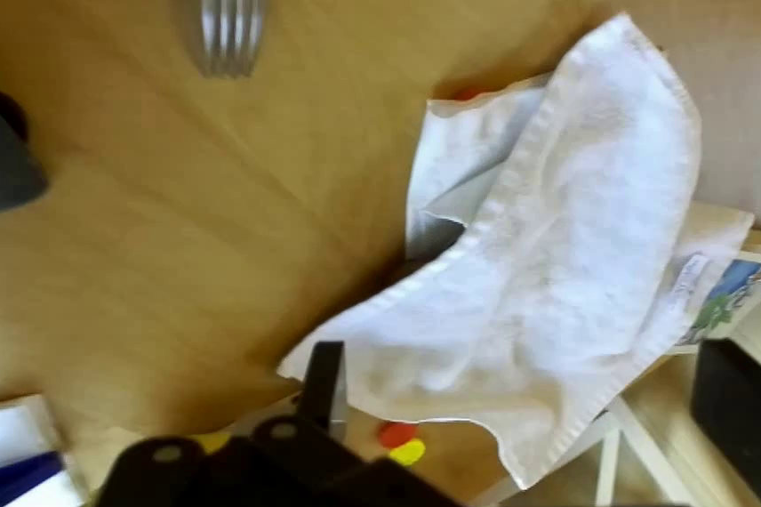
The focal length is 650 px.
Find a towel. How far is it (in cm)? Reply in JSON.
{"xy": [501, 342], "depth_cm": 50.3}
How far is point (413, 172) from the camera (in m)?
0.38
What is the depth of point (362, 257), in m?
0.41
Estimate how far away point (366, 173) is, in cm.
37.1
